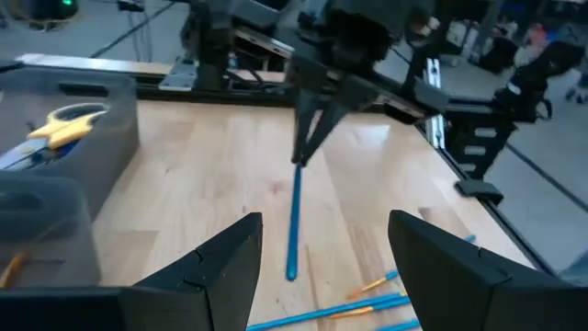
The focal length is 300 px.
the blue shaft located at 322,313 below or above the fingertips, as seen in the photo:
Below.
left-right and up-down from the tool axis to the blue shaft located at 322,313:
Right 1.0 centimetres, down 13.1 centimetres.
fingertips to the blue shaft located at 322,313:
15.7 centimetres.
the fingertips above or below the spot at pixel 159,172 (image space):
Below.
